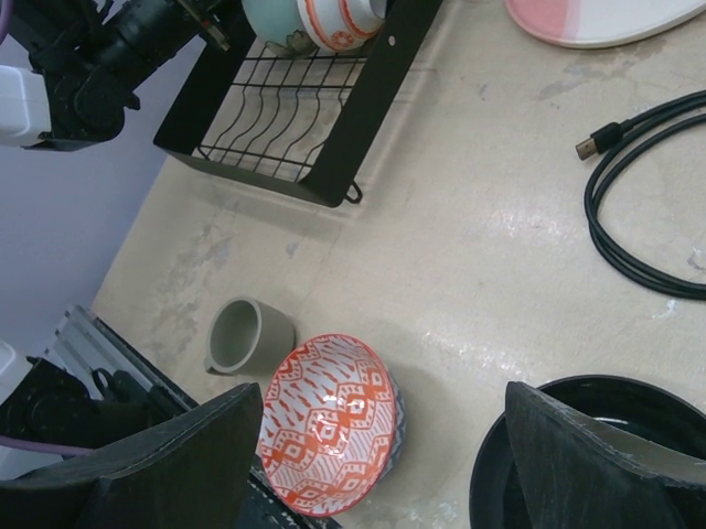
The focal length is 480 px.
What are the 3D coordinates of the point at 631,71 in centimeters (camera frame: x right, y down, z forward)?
(20.4, -14.2, 33.5)

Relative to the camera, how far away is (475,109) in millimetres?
409

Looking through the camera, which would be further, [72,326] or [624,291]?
[72,326]

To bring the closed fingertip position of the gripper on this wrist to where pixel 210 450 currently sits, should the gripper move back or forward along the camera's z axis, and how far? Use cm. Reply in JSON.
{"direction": "back", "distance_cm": 4.3}

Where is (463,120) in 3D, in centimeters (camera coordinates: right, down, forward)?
(9.7, -12.6, 41.3)

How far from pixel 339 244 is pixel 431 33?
23.2cm

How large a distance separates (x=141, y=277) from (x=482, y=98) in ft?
1.574

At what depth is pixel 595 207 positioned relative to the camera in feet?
1.023

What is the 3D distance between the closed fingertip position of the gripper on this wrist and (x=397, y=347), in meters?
0.231

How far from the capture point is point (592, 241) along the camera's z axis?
1.017 ft

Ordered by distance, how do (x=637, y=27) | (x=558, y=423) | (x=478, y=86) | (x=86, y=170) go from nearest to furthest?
(x=558, y=423) → (x=637, y=27) → (x=478, y=86) → (x=86, y=170)

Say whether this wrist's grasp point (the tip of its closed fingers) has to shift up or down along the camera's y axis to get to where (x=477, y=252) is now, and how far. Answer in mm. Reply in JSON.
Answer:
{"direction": "up", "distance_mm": 47}

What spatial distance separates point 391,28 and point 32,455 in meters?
0.679

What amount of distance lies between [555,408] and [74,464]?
95 millimetres

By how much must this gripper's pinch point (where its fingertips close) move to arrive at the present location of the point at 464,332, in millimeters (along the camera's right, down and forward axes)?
(74, 12, 198)

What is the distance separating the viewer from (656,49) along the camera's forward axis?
1.081 ft

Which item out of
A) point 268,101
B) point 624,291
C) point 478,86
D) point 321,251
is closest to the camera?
point 624,291

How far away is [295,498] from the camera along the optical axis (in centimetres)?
31.9

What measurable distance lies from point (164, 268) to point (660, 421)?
55.2cm

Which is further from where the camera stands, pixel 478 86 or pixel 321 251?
pixel 321 251

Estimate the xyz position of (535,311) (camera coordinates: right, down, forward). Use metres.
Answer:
(0.125, 0.032, 0.318)

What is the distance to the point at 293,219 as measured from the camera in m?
0.501

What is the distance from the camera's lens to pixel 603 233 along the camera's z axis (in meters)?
0.298

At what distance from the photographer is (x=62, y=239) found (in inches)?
26.63

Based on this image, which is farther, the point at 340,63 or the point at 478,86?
the point at 340,63

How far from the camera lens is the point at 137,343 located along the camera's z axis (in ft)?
1.954

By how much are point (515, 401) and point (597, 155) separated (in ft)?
0.871
